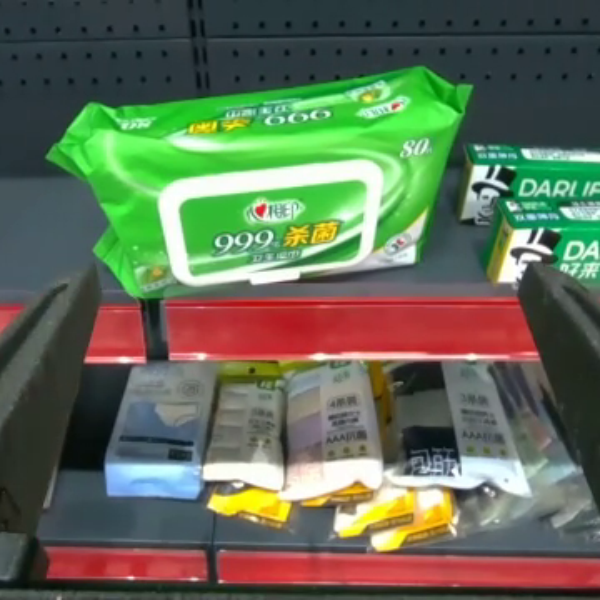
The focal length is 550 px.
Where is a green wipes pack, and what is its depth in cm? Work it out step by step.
Pixel: (269, 185)
Edges: (101, 202), (444, 164)
Apparent size = sqrt((444 - 101)**2 + (202 - 164)**2) = 345 px
True size ~ 18.8 cm
Distance = focal length * true size / apparent size = 550 * 18.8 / 345 = 30.0 cm
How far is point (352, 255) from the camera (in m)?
0.33
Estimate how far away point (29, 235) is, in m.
0.40
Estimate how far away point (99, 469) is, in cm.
75.6
